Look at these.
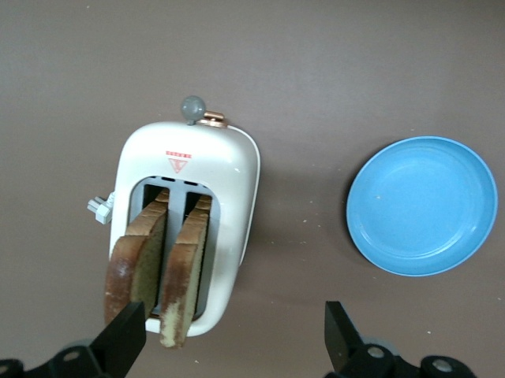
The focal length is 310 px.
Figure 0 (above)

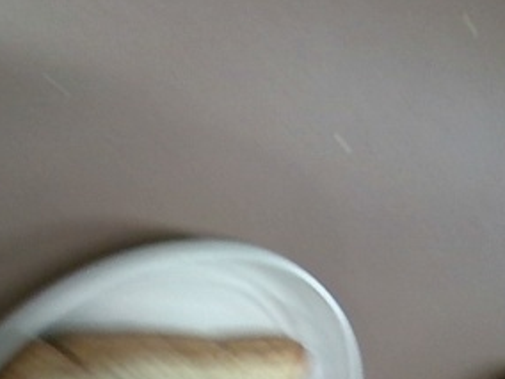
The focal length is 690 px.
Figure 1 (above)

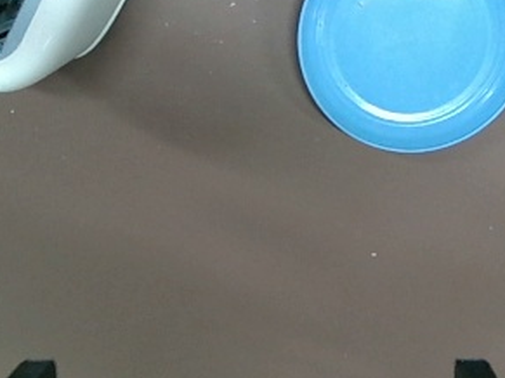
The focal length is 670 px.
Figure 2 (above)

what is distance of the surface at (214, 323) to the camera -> 679 mm
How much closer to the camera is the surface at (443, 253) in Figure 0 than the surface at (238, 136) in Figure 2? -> 168 mm
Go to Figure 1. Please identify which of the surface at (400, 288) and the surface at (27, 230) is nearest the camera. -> the surface at (27, 230)
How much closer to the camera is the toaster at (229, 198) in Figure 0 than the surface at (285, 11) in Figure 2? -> 274 mm
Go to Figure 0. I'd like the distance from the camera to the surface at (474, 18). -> 387 mm
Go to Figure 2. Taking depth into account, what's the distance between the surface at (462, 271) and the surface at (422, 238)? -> 55 mm
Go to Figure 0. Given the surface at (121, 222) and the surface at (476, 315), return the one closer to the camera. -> the surface at (121, 222)
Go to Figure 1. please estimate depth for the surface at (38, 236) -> 234 mm
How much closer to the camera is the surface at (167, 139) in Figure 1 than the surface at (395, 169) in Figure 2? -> 361 mm
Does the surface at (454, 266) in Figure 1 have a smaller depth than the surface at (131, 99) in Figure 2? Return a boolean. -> true
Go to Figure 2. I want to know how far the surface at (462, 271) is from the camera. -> 655 mm
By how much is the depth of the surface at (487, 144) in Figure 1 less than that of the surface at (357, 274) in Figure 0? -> 106 mm
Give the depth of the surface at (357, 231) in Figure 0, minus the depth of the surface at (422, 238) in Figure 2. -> -206 mm
